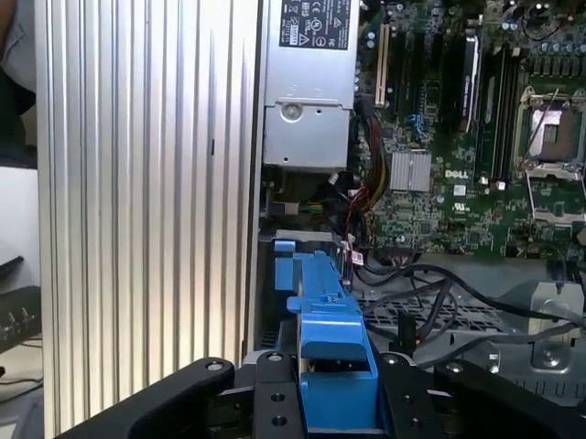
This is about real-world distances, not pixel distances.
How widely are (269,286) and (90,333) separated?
32.5 cm

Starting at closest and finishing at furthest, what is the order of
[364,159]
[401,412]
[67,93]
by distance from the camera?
[401,412] → [364,159] → [67,93]

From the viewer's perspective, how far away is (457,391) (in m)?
0.101

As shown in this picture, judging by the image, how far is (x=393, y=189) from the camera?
41.8 cm

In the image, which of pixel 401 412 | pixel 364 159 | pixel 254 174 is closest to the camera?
pixel 401 412

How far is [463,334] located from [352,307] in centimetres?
27.7

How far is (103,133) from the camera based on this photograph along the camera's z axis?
18.28 inches

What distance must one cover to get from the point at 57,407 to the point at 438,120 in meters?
0.626

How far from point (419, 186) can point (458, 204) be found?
5.2 cm

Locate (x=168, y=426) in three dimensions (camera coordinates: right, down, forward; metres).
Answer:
(-0.031, 0.050, 0.089)

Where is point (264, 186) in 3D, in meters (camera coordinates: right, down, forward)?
(-0.023, -0.032, 0.299)

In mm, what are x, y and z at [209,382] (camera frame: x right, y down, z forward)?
(-22, 43, 97)

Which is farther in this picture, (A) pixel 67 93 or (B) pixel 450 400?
(A) pixel 67 93

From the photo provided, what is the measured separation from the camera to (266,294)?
1.049 ft

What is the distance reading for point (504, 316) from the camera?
376mm

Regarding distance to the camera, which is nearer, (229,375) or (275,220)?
(229,375)

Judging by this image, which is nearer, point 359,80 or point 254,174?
point 254,174

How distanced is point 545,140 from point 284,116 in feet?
1.056

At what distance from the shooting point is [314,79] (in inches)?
10.60

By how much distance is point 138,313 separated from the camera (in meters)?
0.483

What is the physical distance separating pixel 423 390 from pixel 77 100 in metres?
0.522

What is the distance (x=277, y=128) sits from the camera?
27.5cm

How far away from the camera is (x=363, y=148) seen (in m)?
0.407
